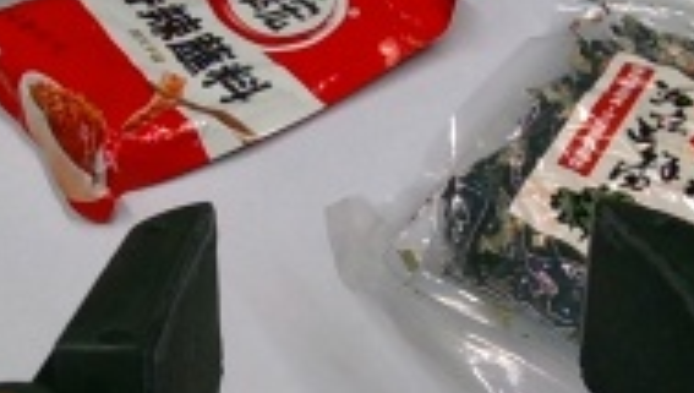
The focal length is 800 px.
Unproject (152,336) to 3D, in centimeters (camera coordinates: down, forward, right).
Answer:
(1.2, 7.0, -1.7)

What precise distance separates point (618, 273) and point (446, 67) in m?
0.295

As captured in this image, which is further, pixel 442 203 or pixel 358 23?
pixel 358 23

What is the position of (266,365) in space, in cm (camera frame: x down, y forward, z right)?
(5.8, 27.4, -2.8)

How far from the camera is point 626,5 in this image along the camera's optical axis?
386 mm

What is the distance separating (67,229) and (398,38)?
0.173 meters

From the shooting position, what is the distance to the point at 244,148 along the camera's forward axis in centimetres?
34.1

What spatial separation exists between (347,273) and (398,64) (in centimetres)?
13.5

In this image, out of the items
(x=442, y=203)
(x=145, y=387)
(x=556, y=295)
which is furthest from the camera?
(x=442, y=203)

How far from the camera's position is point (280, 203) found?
1.053 feet

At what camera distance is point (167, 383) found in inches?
2.86

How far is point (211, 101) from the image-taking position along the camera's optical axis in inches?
13.71

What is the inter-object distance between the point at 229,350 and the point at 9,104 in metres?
0.158

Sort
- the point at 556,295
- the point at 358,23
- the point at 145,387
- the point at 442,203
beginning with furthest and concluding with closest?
the point at 358,23
the point at 442,203
the point at 556,295
the point at 145,387

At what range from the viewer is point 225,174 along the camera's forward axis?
33.2 centimetres

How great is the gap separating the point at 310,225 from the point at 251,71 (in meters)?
0.091

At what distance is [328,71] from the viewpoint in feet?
1.202

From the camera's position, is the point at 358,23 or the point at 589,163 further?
the point at 358,23

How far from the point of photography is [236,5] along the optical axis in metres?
0.401

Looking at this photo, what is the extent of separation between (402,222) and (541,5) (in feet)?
0.548

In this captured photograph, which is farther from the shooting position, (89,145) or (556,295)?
(89,145)

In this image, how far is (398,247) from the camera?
293mm

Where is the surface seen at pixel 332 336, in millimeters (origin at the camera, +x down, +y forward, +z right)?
(49, 282, -5)
